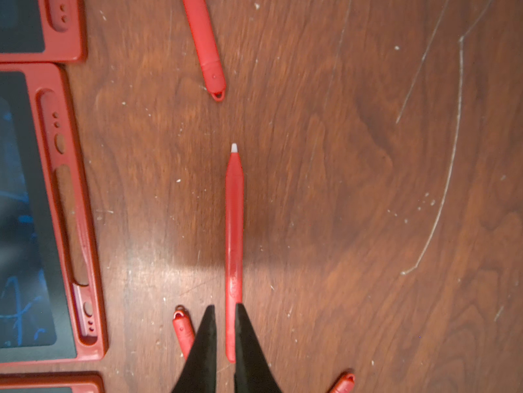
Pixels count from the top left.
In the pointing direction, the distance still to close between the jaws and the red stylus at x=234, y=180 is 1.3 in.
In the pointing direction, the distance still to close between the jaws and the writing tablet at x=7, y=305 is 0.6 in.
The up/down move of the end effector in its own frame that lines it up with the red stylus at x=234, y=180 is 1.8 in up.
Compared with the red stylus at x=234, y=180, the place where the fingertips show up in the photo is lower.
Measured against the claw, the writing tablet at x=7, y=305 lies left.
